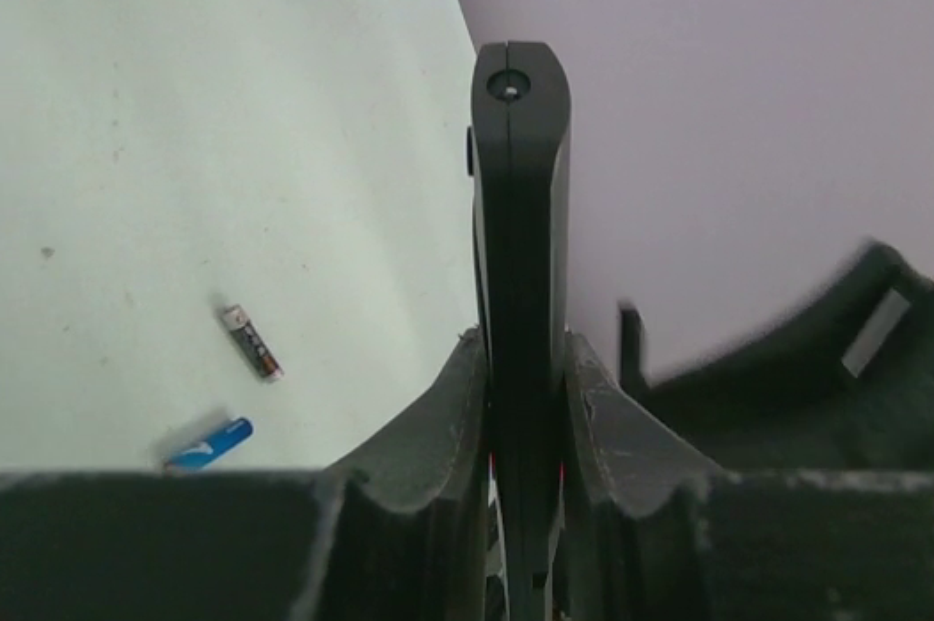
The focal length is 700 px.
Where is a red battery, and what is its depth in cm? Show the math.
Pixel: (237, 323)
Edges: (228, 308), (274, 378)
Span in pixels = √((274 - 228)² + (378 - 308)²) = 84 px
True span ≈ 4.1 cm
Distance from the camera = focal length × true span / span in pixels = 700 × 4.1 / 84 = 34.2 cm
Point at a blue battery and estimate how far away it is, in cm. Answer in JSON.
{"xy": [229, 435], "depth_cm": 30.7}
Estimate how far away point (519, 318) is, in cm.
10.0
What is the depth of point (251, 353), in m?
0.336
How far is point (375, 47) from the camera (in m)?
0.544
